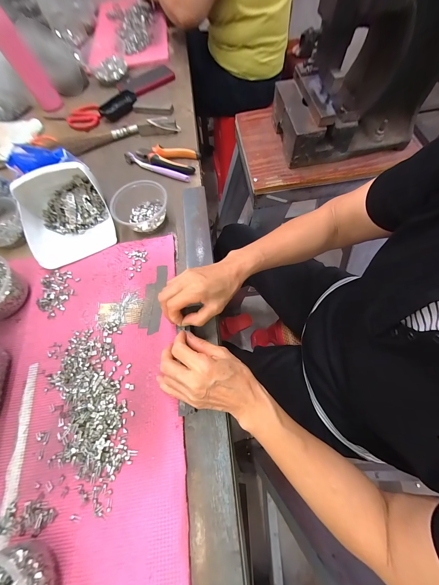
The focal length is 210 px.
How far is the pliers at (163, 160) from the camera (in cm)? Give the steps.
Opposite edges: (135, 152), (195, 169)
Actual size across the line of sight ≈ 14.6 cm
Size in the image = √((195 - 135)² + (169 - 152)²) = 62 px
Distance from the camera = focal length · actual size / size in the image = 210 · 14.6 / 62 = 49.5 cm
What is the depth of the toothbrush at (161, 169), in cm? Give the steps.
Opposite edges: (124, 155), (189, 182)
Actual size across the line of sight ≈ 16.3 cm
Size in the image = √((189 - 124)² + (182 - 155)²) = 70 px
Distance from the camera = focal length · actual size / size in the image = 210 · 16.3 / 70 = 48.9 cm
